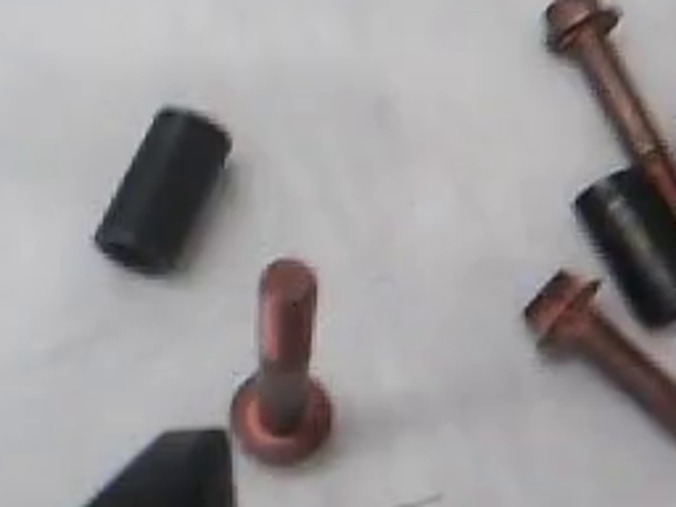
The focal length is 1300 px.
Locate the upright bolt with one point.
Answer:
(283,365)

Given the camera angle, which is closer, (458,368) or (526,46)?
(458,368)

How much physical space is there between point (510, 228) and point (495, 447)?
5.1 cm

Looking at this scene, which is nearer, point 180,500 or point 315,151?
point 180,500

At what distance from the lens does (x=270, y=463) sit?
26.5 cm

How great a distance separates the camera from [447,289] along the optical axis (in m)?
0.286

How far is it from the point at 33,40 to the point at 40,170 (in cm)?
3.3

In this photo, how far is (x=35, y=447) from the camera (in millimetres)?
265

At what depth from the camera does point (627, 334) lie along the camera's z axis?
0.286 metres

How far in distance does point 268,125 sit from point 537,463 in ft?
0.318

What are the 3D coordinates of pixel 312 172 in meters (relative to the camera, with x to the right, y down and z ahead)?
(-0.006, -0.018, 0.295)

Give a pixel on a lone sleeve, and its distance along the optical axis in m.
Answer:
(165,188), 0.273 m

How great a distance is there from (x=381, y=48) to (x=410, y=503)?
0.109m

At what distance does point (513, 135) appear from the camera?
11.98 inches

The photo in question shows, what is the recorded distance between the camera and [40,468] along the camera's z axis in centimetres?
26.4

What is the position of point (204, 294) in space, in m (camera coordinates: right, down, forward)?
(-0.028, 0.008, 0.281)

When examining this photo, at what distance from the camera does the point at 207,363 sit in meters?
0.275

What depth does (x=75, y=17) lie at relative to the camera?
30.6cm

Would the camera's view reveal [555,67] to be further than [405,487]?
Yes
